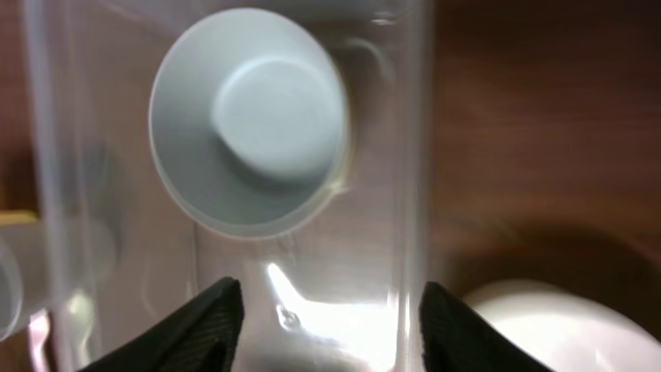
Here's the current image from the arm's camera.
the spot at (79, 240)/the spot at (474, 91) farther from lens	The spot at (79, 240).
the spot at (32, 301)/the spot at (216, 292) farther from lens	The spot at (32, 301).
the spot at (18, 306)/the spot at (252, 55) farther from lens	The spot at (18, 306).
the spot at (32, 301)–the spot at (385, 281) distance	26.6 cm.
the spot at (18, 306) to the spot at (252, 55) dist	25.0 cm.
